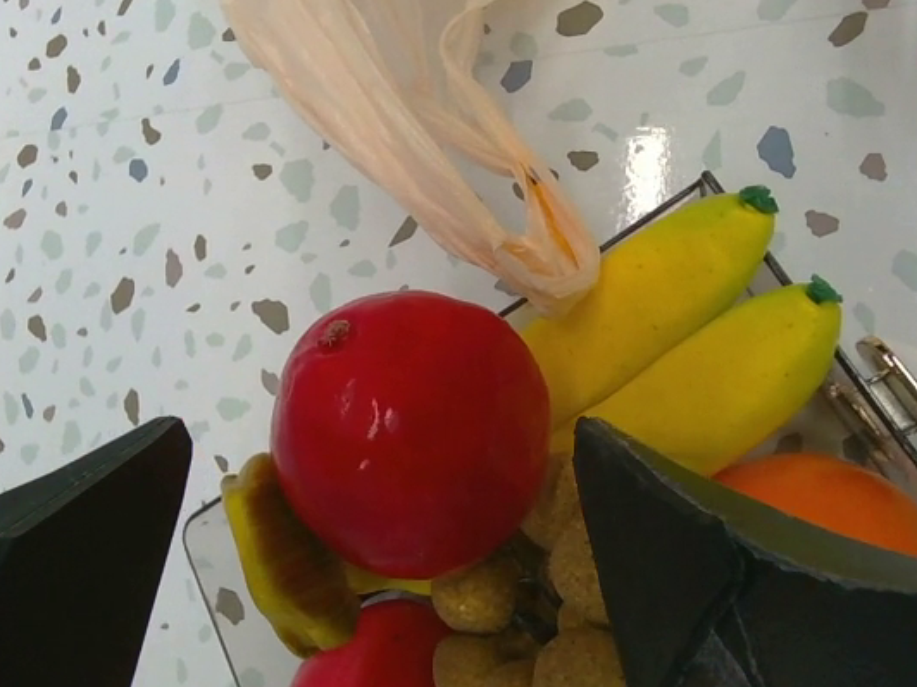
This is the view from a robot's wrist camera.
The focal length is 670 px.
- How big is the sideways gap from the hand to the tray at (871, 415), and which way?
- That's 14 centimetres to the right.
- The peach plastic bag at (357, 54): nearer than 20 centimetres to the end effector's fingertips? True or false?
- true
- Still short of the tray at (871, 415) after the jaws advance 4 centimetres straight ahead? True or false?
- false
